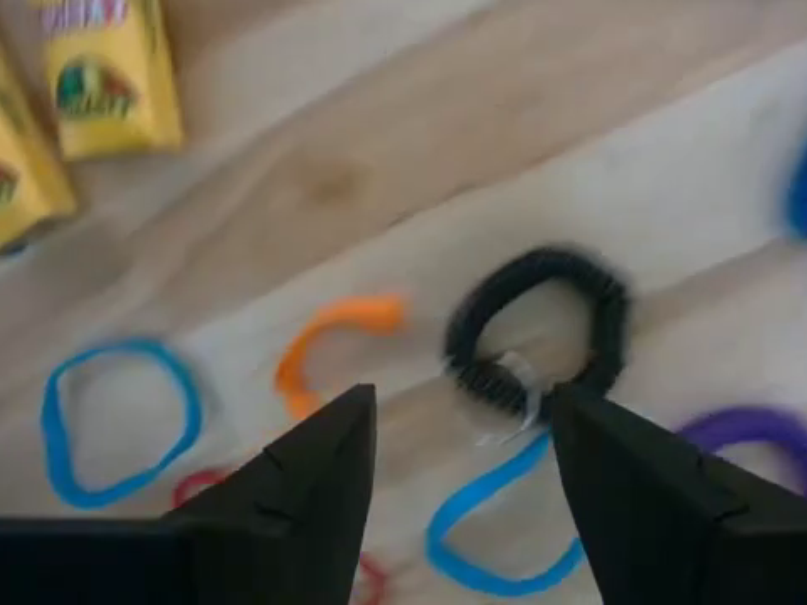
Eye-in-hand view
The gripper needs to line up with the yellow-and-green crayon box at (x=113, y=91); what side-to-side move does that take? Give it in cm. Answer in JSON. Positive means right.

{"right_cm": -8.6}

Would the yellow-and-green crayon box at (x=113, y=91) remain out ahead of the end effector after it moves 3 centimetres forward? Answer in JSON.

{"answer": true}

